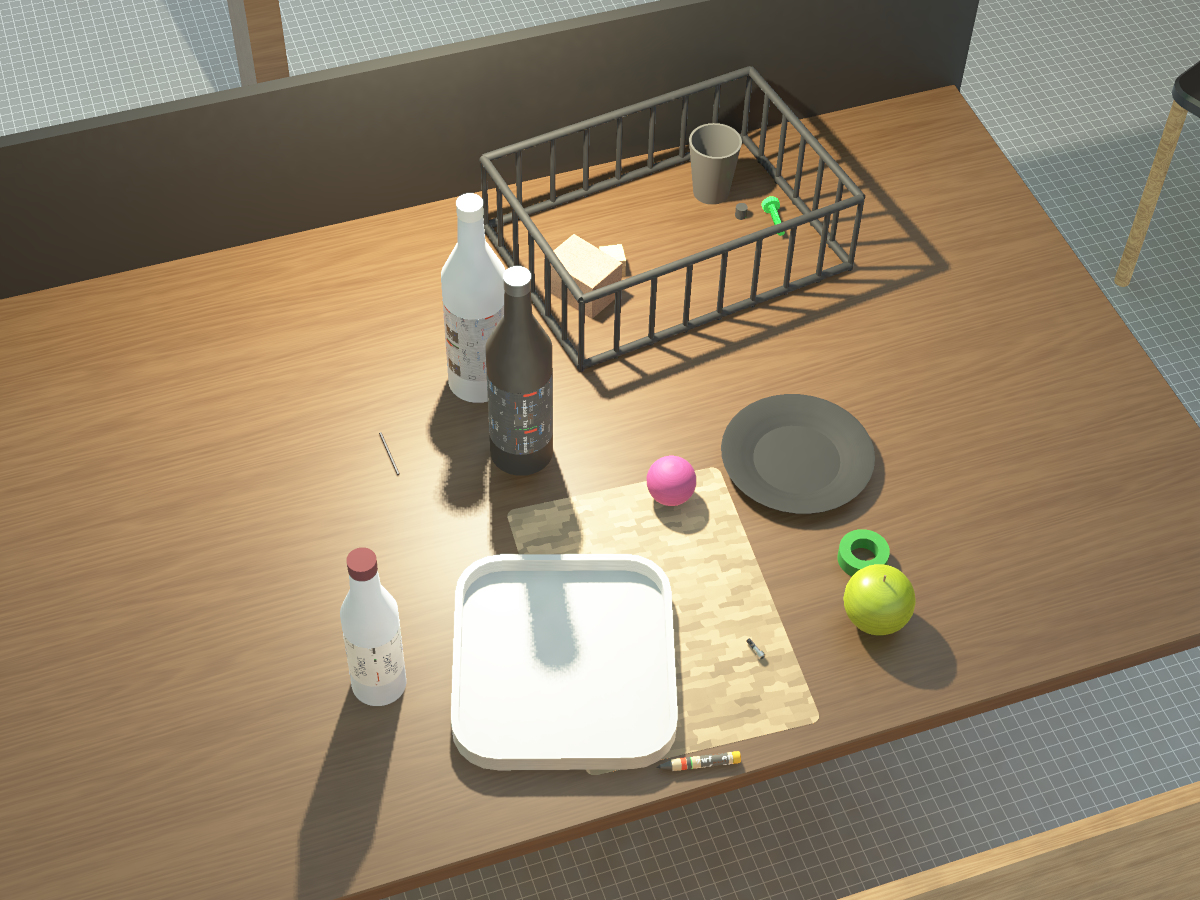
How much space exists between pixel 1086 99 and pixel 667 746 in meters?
2.251

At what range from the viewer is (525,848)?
6.307ft

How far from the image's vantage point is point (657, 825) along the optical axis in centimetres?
271.1

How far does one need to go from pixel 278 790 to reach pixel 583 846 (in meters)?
0.836

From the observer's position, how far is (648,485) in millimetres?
2165

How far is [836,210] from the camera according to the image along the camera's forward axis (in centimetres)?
232.7

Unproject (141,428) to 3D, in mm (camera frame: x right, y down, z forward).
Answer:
(-558, -26, 2251)

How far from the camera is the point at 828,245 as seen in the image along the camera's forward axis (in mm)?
2465

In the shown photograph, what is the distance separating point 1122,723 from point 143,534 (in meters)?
1.528

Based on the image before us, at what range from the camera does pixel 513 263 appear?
2408 millimetres

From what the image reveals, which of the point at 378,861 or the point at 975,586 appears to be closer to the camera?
the point at 378,861

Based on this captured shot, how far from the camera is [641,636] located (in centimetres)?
206.9

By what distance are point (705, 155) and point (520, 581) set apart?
670 mm

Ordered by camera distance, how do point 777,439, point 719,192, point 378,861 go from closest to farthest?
1. point 378,861
2. point 777,439
3. point 719,192

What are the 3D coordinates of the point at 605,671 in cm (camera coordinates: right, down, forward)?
(0.6, 24.4, 203.9)

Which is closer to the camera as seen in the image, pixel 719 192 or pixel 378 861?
pixel 378 861

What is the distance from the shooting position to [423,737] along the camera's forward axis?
6.520 ft
